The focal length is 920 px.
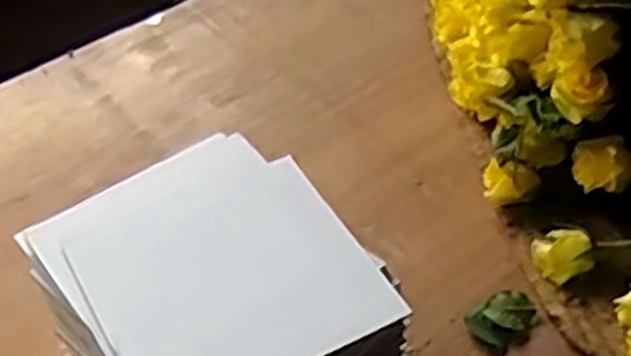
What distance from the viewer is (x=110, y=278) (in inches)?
21.83

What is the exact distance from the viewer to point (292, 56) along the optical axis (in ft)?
2.929

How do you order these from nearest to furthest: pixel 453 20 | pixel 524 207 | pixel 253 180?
pixel 253 180, pixel 524 207, pixel 453 20

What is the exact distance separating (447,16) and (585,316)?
32.9 centimetres

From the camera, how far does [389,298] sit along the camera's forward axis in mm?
538

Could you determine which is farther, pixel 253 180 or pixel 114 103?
pixel 114 103

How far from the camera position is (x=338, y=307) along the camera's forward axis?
1.760ft

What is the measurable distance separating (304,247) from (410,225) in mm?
175

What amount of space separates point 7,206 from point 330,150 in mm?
263

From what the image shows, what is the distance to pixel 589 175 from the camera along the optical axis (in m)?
0.677

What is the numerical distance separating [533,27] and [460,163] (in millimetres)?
128

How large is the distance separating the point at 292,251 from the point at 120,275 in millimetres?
103

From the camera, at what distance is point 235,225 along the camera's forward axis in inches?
23.09

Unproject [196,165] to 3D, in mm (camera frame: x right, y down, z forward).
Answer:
(-79, -8, 633)

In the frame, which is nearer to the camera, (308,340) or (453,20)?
(308,340)

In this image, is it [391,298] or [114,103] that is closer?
[391,298]

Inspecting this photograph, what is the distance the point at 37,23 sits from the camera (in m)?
2.229

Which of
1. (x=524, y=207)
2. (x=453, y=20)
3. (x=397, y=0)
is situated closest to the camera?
(x=524, y=207)

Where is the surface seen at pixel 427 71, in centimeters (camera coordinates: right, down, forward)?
(10.5, -9.9, 86.3)

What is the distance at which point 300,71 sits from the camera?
34.47 inches

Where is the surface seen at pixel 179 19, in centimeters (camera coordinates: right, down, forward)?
(-13.3, -15.5, 93.9)

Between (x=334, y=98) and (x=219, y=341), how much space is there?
0.369 m

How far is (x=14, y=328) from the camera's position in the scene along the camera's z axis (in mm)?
654
